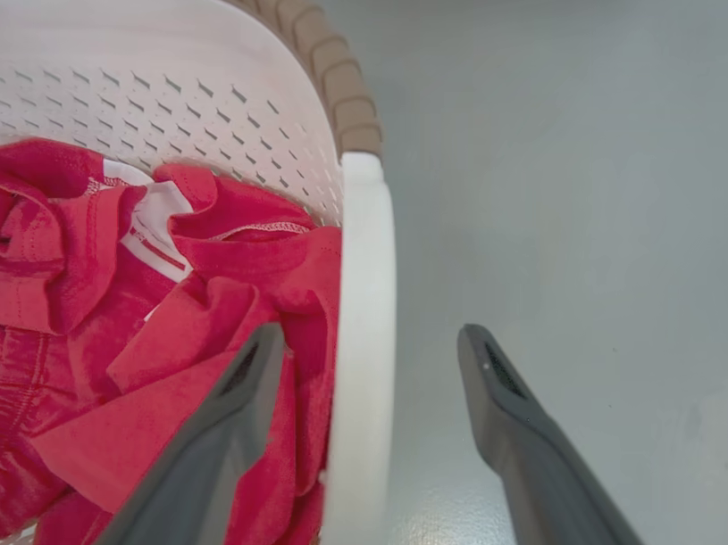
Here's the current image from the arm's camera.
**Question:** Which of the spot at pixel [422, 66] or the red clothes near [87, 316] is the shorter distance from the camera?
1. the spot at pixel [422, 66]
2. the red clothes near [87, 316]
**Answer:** 2. the red clothes near [87, 316]

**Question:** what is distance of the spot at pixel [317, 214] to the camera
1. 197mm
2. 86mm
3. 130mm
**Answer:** 1. 197mm

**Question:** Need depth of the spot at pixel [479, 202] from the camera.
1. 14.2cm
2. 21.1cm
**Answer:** 2. 21.1cm

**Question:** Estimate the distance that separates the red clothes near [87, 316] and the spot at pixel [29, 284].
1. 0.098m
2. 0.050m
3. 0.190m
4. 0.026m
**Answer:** 4. 0.026m

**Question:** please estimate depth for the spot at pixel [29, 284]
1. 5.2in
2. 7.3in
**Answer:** 2. 7.3in

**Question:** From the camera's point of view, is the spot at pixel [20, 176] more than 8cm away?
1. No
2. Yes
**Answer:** 2. Yes

